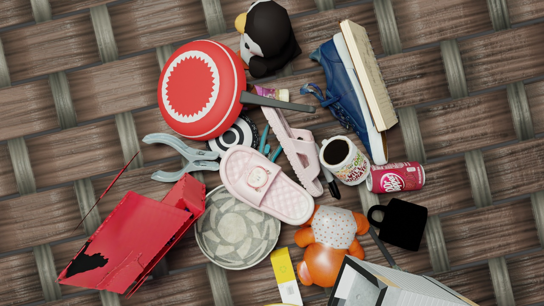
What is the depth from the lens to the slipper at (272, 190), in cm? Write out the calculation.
Edge pixels: (222, 157), (310, 217)
Real span across the line of sight ~ 22.0 cm
Span in pixels = sqrt((310 - 222)**2 + (217 - 157)**2) = 107 px
Focal length ~ 390 px
Depth = focal length * real span / span in pixels = 390 * 22.0 / 107 = 80.2 cm
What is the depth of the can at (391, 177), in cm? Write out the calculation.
Edge pixels: (365, 180), (425, 174)
Real span across the line of sight ~ 13.0 cm
Span in pixels = sqrt((425 - 365)**2 + (180 - 174)**2) = 60 px
Depth = focal length * real span / span in pixels = 390 * 13.0 / 60 = 84.5 cm
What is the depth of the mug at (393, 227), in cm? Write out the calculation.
Edge pixels: (367, 213), (424, 230)
Real span across the line of sight ~ 12.8 cm
Span in pixels = sqrt((424 - 367)**2 + (230 - 213)**2) = 59 px
Depth = focal length * real span / span in pixels = 390 * 12.8 / 59 = 84.6 cm
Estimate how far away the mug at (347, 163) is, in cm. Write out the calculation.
Edge pixels: (322, 141), (366, 178)
Real span across the line of sight ~ 12.3 cm
Span in pixels = sqrt((366 - 322)**2 + (178 - 141)**2) = 57 px
Depth = focal length * real span / span in pixels = 390 * 12.3 / 57 = 84.2 cm
